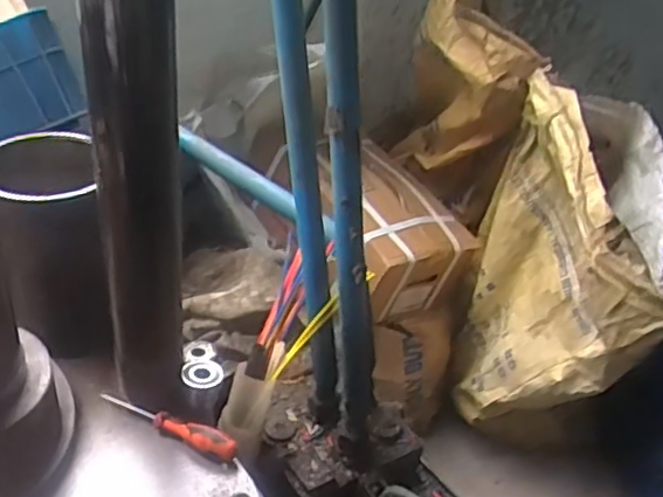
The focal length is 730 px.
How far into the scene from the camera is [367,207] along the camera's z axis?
1.20 meters

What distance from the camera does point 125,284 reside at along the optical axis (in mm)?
601

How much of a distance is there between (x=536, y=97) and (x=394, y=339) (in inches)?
16.83

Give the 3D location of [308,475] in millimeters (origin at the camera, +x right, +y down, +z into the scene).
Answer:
(-25, 241, 747)

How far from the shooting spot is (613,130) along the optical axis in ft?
3.89

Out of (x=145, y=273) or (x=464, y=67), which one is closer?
(x=145, y=273)

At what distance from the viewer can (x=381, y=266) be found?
44.19 inches

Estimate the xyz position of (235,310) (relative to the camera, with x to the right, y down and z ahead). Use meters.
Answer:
(-0.120, 0.079, 0.891)

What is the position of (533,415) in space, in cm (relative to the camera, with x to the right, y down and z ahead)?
(37.1, 31.4, 135.6)

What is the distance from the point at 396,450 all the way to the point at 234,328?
0.25 meters

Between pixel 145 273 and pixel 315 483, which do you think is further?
pixel 315 483

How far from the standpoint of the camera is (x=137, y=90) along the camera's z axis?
51.3cm

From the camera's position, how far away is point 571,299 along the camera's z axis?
1.06 meters

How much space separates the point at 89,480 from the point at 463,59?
0.84 metres

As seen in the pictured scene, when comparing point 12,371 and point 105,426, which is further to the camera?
point 105,426

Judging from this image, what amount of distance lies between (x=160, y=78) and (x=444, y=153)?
2.842ft

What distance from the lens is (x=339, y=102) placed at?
603 millimetres

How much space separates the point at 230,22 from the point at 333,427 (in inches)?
28.51

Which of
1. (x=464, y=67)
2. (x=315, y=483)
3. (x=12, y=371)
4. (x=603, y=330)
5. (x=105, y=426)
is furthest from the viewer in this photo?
(x=464, y=67)

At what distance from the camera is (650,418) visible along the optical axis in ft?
3.75

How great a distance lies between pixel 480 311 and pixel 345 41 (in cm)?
74.8

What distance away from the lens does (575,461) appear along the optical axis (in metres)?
1.31

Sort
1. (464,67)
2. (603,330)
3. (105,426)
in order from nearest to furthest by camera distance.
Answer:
(105,426) < (603,330) < (464,67)
